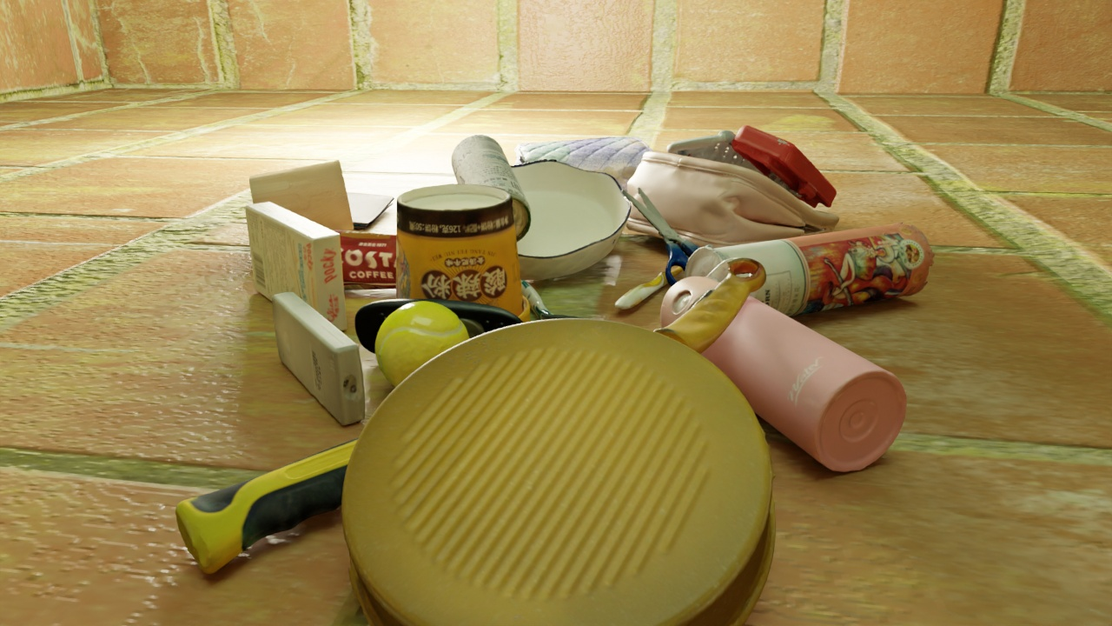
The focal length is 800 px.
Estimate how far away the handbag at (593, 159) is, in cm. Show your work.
Edge pixels: (518, 145), (634, 172)
Actual span across the line of sight ≈ 16.8 cm
Apparent span = sqrt((634 - 518)^2 + (172 - 145)^2) = 119 px
Depth = focal length * actual span / apparent span = 800 * 16.8 / 119 = 112.9 cm
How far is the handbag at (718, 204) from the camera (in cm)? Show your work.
Edge pixels: (626, 186), (836, 225)
Actual span across the line of sight ≈ 24.4 cm
Apparent span = sqrt((836 - 626)^2 + (225 - 186)^2) = 214 px
Depth = focal length * actual span / apparent span = 800 * 24.4 / 214 = 91.2 cm
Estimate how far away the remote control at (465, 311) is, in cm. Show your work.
Edge pixels: (358, 340), (516, 316)
Actual span across the line of sight ≈ 12.1 cm
Apparent span = sqrt((516 - 358)^2 + (340 - 316)^2) = 160 px
Depth = focal length * actual span / apparent span = 800 * 12.1 / 160 = 60.5 cm
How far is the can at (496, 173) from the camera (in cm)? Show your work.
Edge pixels: (454, 147), (530, 221)
Actual span across the line of sight ≈ 10.5 cm
Apparent span = sqrt((530 - 454)^2 + (221 - 147)^2) = 106 px
Depth = focal length * actual span / apparent span = 800 * 10.5 / 106 = 79.2 cm
